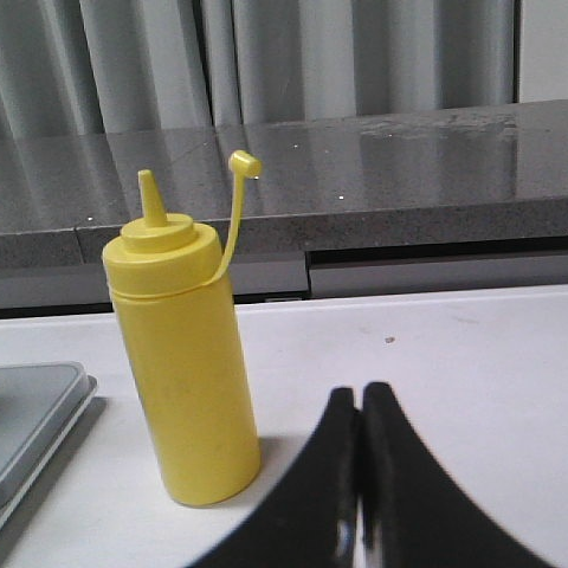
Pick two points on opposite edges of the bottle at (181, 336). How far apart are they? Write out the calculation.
Actual span ≈ 17.6 cm
Opposite edges: (181, 502), (182, 214)
Apparent span = √((182 - 181)² + (502 - 214)²) = 288 px
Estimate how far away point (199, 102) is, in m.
1.144
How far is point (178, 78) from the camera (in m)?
1.124
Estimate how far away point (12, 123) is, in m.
1.170
